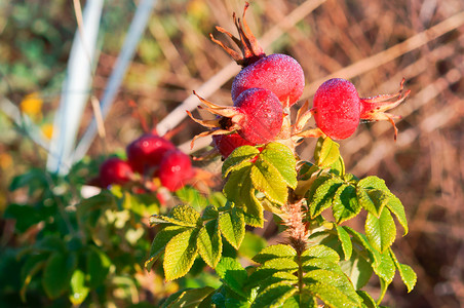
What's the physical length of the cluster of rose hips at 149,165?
2 inches

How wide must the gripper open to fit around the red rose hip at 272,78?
1 inch

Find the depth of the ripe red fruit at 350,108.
11 inches

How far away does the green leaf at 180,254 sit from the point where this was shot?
10 inches

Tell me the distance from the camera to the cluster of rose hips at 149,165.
16 inches

